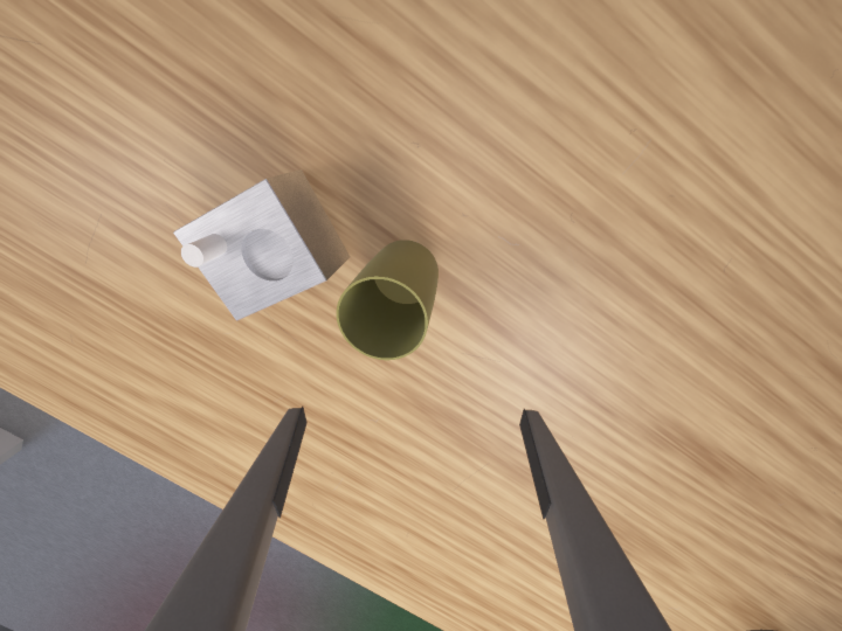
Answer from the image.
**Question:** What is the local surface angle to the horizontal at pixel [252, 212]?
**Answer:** Approx. 0 deg.

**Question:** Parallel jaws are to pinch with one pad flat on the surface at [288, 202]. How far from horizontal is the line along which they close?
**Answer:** Approx. 1 deg.

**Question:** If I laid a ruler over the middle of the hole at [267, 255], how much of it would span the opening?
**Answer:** Approx. 3.0cm.

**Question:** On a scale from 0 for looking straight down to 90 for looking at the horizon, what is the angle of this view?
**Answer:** Approx. 27 deg.

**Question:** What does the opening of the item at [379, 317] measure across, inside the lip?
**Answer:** Approx. 4.4cm.

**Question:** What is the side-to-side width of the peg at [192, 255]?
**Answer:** Approx. 1.2cm.

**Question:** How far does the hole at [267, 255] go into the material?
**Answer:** Approx. 0.4cm.

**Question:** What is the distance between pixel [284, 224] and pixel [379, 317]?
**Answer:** Approx. 7.4cm.

